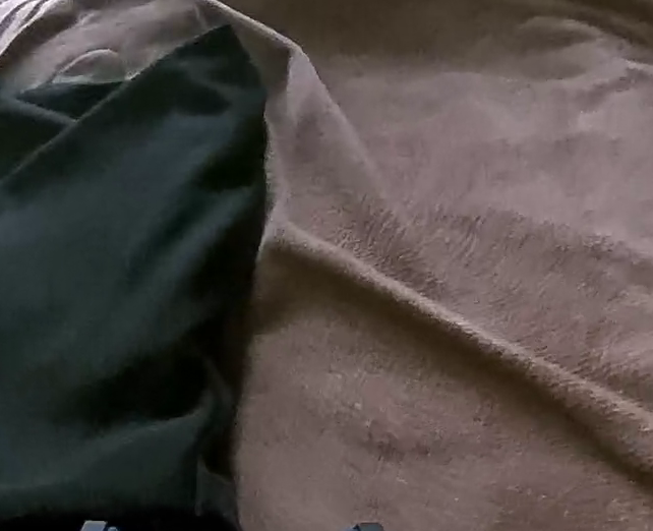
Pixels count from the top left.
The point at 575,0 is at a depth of 30.7 cm.
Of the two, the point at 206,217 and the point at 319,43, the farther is the point at 319,43.
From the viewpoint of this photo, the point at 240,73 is 29.6 cm away.
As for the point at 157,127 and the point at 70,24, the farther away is the point at 70,24.
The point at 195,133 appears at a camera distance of 27.3 cm.
